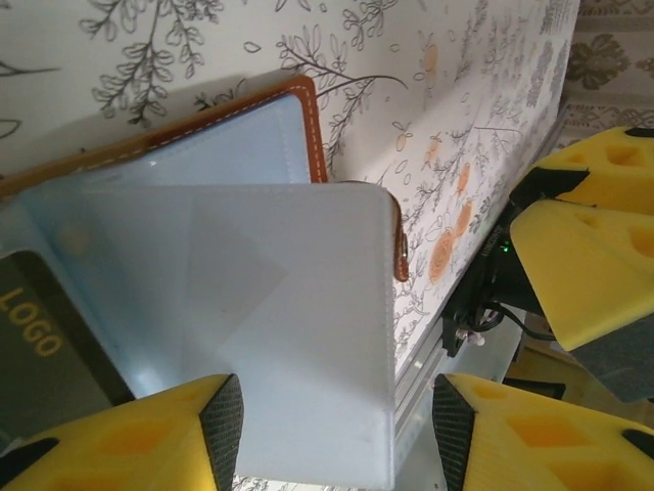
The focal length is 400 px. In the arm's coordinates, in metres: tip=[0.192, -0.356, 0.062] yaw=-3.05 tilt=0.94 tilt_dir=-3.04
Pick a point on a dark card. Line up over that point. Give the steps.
Dark card: at (41, 349)
Spot straight below the gripper: (338, 391)
Error right in the image ~ -0.042 m
Error up in the image ~ 0.024 m
Image right, in the arm's axes = (cos(yaw), sin(yaw)) = (cos(-3.05), sin(-3.05)) = (-0.996, -0.091)
Image up, in the arm's axes = (-sin(yaw), cos(yaw)) = (0.091, -0.996)
Move = error right * image right + error up * image up = -0.042 * (-0.996, -0.091) + 0.024 * (0.091, -0.996) = (0.044, -0.020) m
Target = tip + move = (0.192, -0.356) + (0.044, -0.020) = (0.236, -0.376) m
Distance to move = sqrt(0.044**2 + (-0.020)**2) = 0.048 m
Lined up to begin with (within 0.02 m)? 0.048 >= 0.02, so no
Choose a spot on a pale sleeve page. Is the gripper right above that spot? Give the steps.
Pale sleeve page: at (287, 339)
Spot straight below the gripper: (338, 391)
Error right in the image ~ -0.007 m
Error up in the image ~ 0.016 m
Image right, in the arm's axes = (cos(yaw), sin(yaw)) = (cos(-3.05), sin(-3.05)) = (-0.996, -0.091)
Image up, in the arm's axes = (-sin(yaw), cos(yaw)) = (0.091, -0.996)
Move = error right * image right + error up * image up = -0.007 * (-0.996, -0.091) + 0.016 * (0.091, -0.996) = (0.008, -0.015) m
Target = tip + move = (0.192, -0.356) + (0.008, -0.015) = (0.200, -0.371) m
Distance to move = sqrt(0.008**2 + (-0.015)**2) = 0.017 m
Lined up (within 0.02 m)? 0.017 < 0.02, so yes
